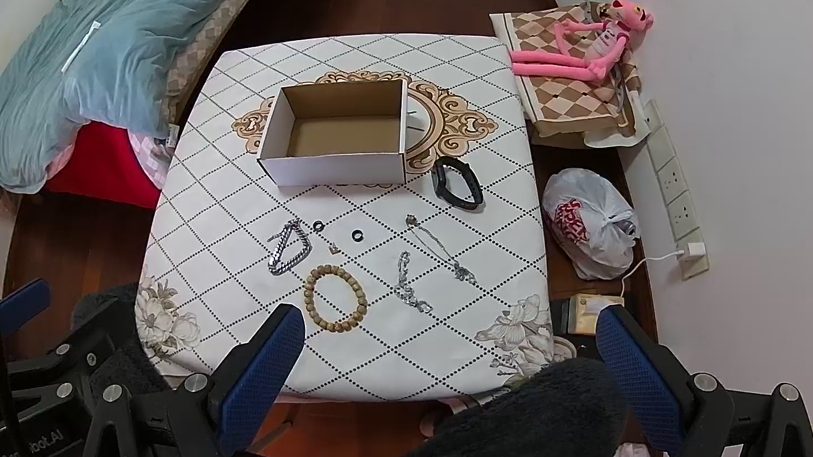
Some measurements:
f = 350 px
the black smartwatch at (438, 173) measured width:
7.4 cm
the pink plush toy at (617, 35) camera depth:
75.6 cm
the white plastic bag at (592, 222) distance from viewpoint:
72.7 cm
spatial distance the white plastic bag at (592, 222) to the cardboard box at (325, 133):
57.2 cm
